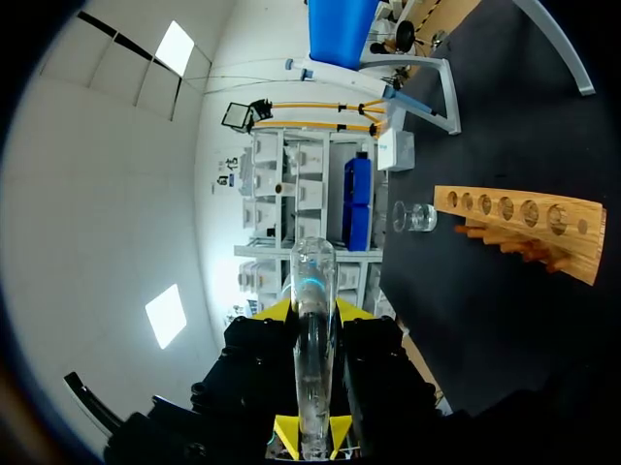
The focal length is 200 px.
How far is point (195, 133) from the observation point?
7.095 ft

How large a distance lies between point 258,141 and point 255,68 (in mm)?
1389

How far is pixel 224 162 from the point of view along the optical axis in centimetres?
228.6

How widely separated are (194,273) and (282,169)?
1889 mm

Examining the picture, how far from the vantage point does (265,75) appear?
2.06 m

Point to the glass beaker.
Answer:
(414,217)

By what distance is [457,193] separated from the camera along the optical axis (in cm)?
19.8

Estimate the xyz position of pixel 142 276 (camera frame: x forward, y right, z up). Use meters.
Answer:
(1.425, -1.681, -0.481)

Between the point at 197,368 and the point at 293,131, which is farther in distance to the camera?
the point at 197,368

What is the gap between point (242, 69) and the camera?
2.04 metres

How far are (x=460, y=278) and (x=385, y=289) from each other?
1.380 ft

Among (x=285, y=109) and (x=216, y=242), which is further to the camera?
(x=216, y=242)

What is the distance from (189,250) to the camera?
2.33 meters

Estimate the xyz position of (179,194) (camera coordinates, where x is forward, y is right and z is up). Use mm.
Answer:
(2040, -1620, 396)

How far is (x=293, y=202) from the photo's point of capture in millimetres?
2213

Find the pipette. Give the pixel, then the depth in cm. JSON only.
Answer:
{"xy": [336, 72], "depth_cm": 22.2}

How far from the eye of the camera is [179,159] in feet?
6.41

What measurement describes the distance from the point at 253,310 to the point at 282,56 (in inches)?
139.21
